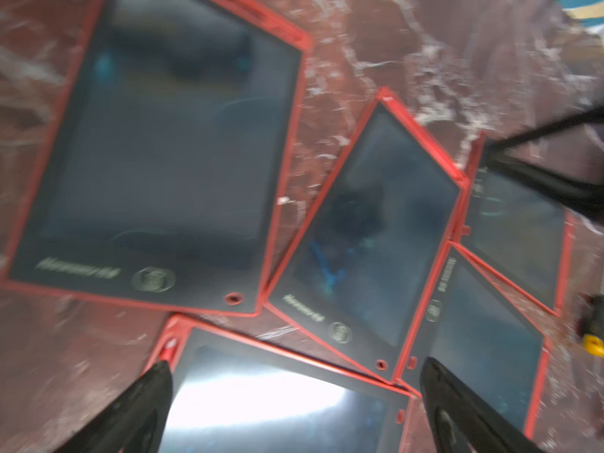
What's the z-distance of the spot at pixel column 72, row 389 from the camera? about 141 millimeters
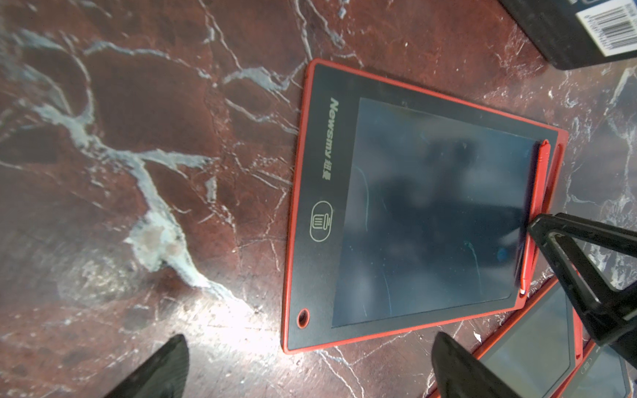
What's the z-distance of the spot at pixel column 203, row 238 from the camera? about 110 millimeters
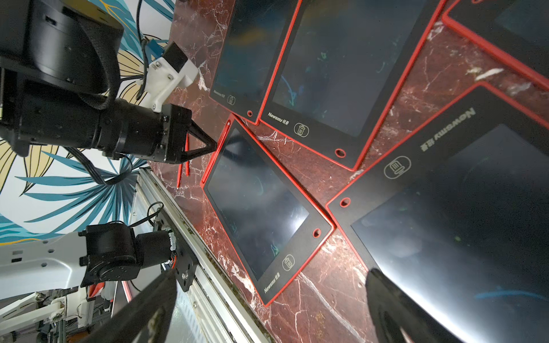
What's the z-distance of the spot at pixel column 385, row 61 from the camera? about 168 millimeters
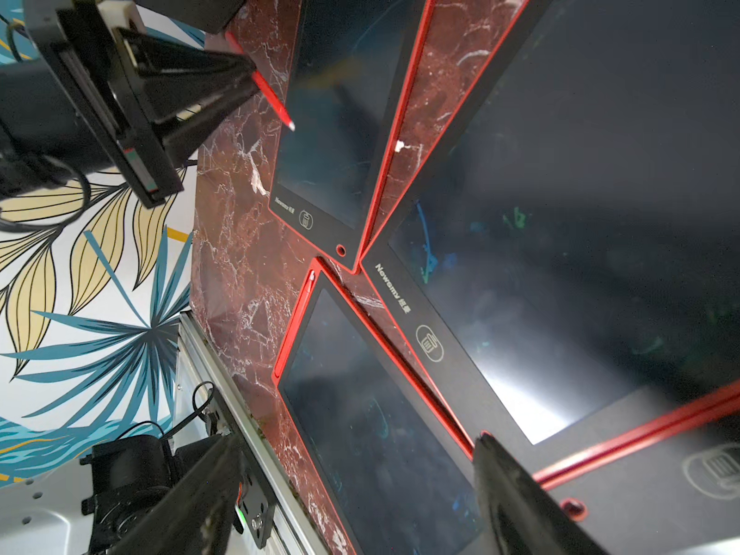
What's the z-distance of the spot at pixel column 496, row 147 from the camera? about 147 millimeters
